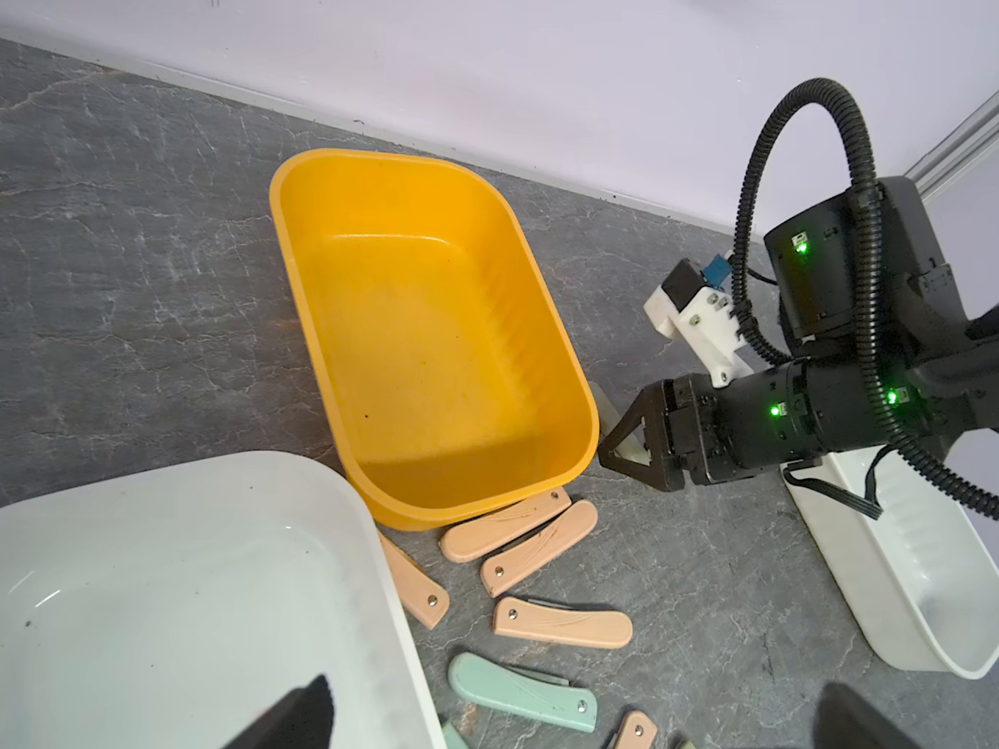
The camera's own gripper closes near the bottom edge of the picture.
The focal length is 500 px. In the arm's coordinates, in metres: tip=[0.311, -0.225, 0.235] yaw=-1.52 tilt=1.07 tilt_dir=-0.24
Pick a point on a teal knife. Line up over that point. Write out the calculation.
Teal knife: pixel (529, 694)
Spot straight below the gripper: (371, 736)
Gap right in the picture: about 0.086 m
Gap up in the picture: about 0.021 m
Picture right, in the arm's axes = (cos(yaw), sin(yaw)) = (cos(-1.52), sin(-1.52)) = (0.051, -0.999)
Picture up, in the arm's axes = (-sin(yaw), cos(yaw)) = (0.999, 0.051)
Move = gap right * picture right + gap up * picture up = 0.086 * (0.051, -0.999) + 0.021 * (0.999, 0.051) = (0.025, -0.085) m
New position = tip + move = (0.311, -0.225) + (0.025, -0.085) = (0.336, -0.310) m
Distance to move = sqrt(0.025^2 + (-0.085)^2) = 0.089 m
Already lined up (within 0.02 m)? 0.089 >= 0.02, so no
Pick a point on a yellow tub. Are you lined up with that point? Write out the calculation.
Yellow tub: pixel (460, 406)
Spot straight below the gripper: (371, 736)
Gap right in the picture: about 0.026 m
Gap up in the picture: about 0.197 m
Picture right, in the arm's axes = (cos(yaw), sin(yaw)) = (cos(-1.52), sin(-1.52)) = (0.051, -0.999)
Picture up, in the arm's axes = (-sin(yaw), cos(yaw)) = (0.999, 0.051)
Move = gap right * picture right + gap up * picture up = 0.026 * (0.051, -0.999) + 0.197 * (0.999, 0.051) = (0.198, -0.016) m
New position = tip + move = (0.311, -0.225) + (0.198, -0.016) = (0.509, -0.241) m
Distance to move = sqrt(0.198^2 + (-0.016)^2) = 0.199 m
Lined up (within 0.02 m)? 0.199 >= 0.02, so no
